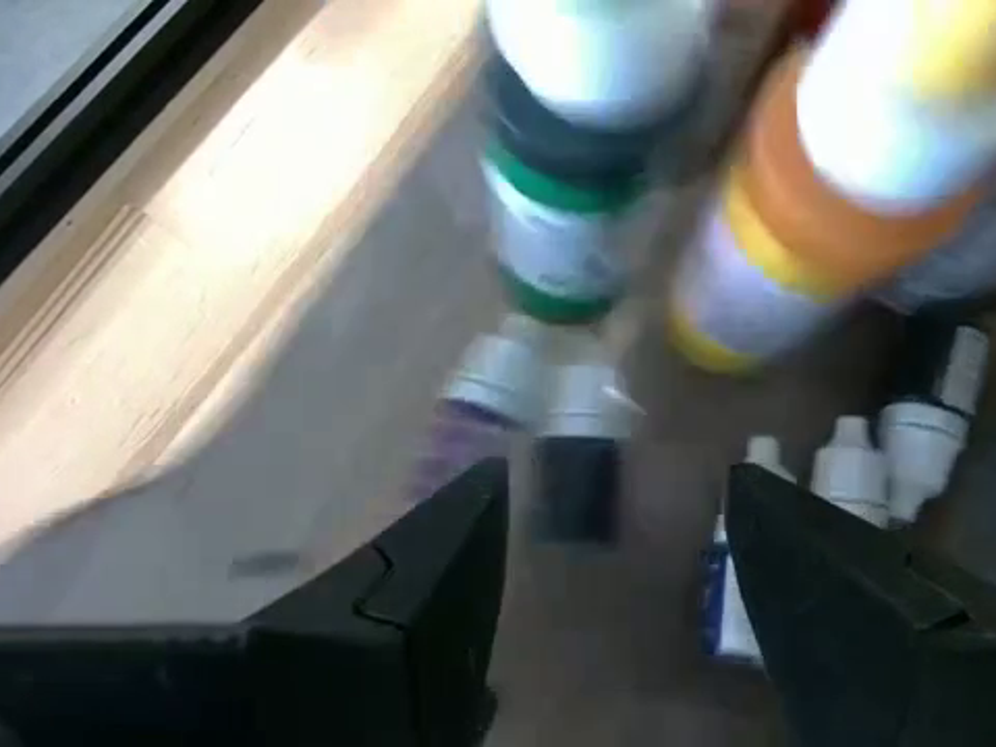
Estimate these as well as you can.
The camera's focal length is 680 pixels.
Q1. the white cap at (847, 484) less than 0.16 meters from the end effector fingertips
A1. yes

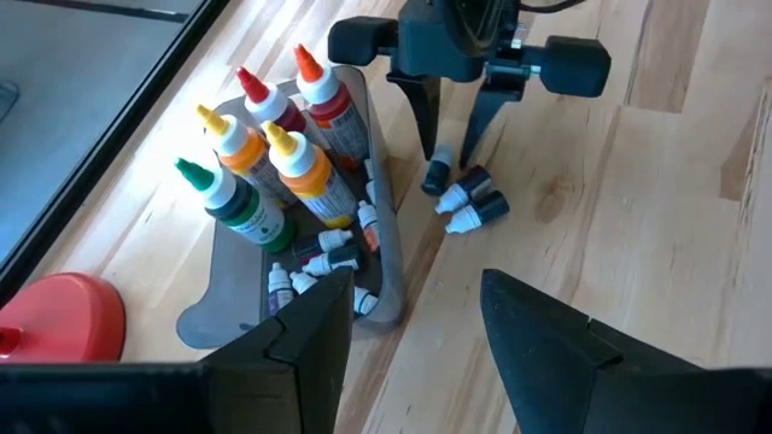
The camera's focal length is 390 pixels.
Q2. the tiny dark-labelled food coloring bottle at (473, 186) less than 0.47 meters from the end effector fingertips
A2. yes

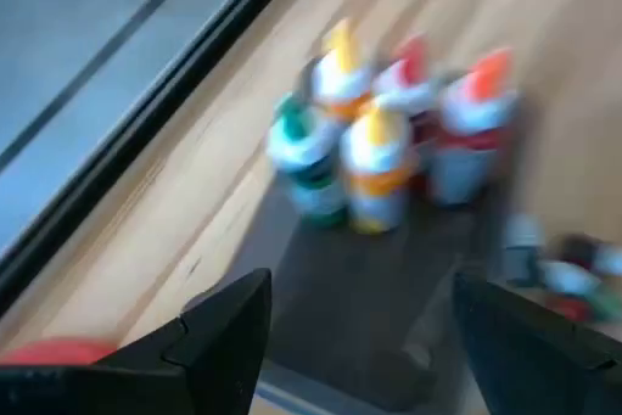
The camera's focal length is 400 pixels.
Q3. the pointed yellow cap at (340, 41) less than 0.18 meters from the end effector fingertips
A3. yes

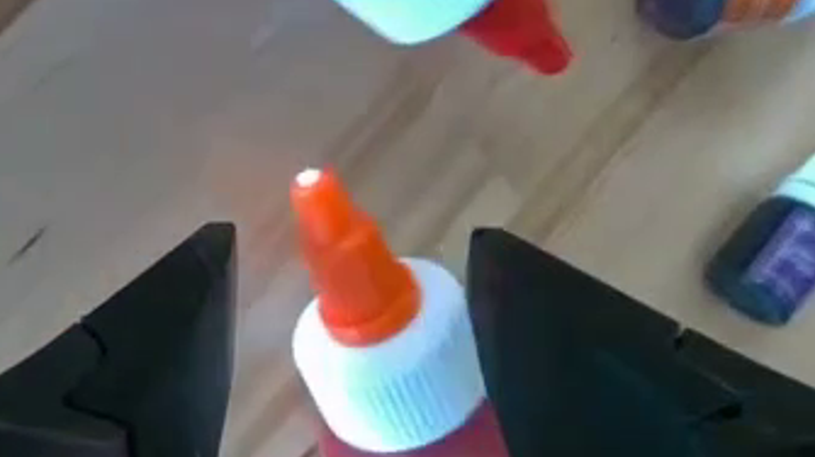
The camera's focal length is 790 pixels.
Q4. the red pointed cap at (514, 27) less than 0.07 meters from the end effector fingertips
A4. yes

